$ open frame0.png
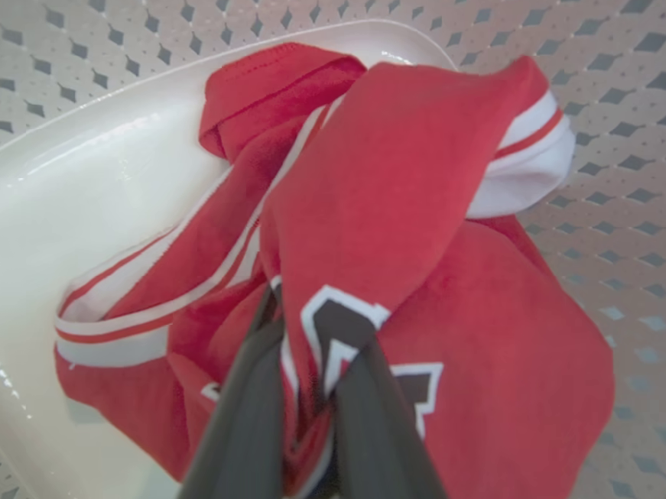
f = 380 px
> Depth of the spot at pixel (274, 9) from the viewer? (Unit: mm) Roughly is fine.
133
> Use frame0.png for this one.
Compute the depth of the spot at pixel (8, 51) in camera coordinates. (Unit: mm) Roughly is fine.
97
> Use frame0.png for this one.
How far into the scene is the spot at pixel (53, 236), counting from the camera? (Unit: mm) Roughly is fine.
154
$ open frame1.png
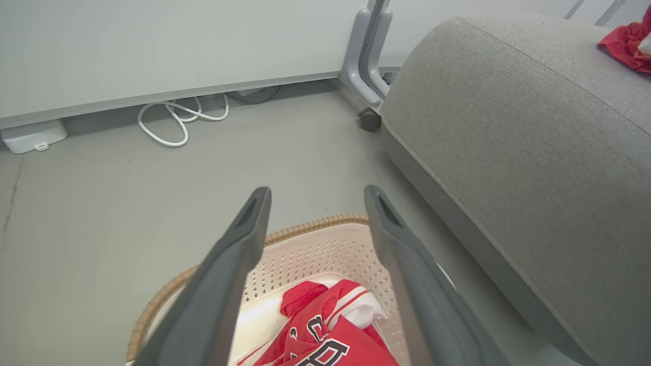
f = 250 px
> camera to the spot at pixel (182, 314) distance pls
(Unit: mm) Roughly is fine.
57
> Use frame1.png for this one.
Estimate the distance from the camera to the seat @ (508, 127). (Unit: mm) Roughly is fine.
319
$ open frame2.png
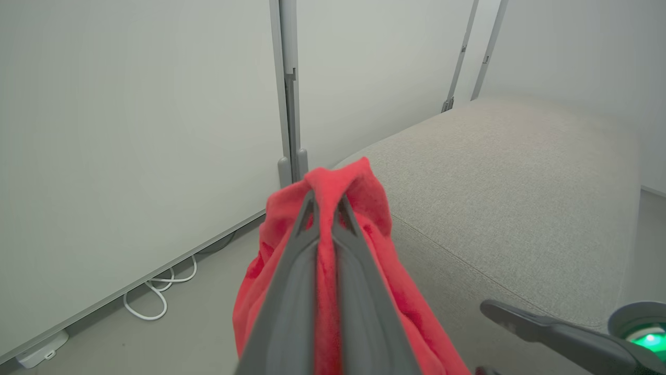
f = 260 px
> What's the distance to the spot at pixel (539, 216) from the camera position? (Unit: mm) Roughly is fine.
424
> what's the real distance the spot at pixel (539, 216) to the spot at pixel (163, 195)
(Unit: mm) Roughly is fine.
770
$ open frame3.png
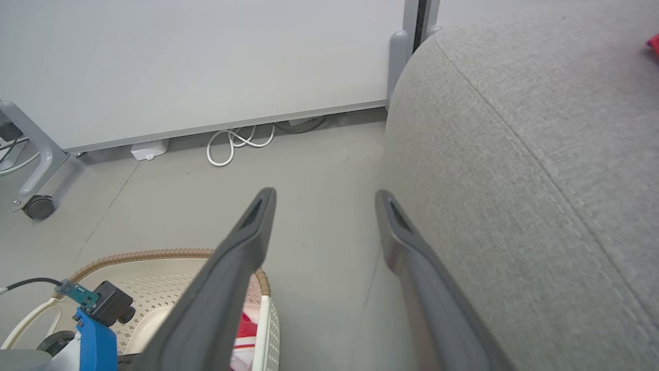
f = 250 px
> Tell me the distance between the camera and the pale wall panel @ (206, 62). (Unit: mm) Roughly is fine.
548
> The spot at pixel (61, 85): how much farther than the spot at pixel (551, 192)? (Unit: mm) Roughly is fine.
430
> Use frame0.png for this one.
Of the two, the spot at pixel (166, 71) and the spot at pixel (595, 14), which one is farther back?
spot at pixel (166, 71)
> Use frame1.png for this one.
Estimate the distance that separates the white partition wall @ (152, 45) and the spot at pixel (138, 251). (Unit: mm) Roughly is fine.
356
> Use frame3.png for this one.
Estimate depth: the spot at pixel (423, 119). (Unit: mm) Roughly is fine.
234
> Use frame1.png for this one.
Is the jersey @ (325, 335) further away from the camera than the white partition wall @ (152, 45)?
no
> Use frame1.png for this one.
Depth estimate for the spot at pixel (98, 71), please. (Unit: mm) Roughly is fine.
413
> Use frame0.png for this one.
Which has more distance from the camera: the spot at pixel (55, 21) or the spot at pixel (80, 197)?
spot at pixel (80, 197)
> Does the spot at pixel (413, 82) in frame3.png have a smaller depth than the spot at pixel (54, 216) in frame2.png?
yes
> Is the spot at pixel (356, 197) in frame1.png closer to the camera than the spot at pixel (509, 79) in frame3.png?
no
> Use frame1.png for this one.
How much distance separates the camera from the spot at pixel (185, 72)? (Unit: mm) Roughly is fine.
494
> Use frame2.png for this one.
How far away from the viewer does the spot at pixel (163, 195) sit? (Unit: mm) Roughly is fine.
593
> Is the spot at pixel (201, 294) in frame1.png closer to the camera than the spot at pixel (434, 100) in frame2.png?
yes
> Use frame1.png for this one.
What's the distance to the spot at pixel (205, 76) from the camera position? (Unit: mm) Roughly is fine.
520
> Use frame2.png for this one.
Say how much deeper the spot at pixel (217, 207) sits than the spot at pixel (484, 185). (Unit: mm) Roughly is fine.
234
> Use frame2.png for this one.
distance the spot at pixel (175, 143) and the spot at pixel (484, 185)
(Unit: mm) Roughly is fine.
659
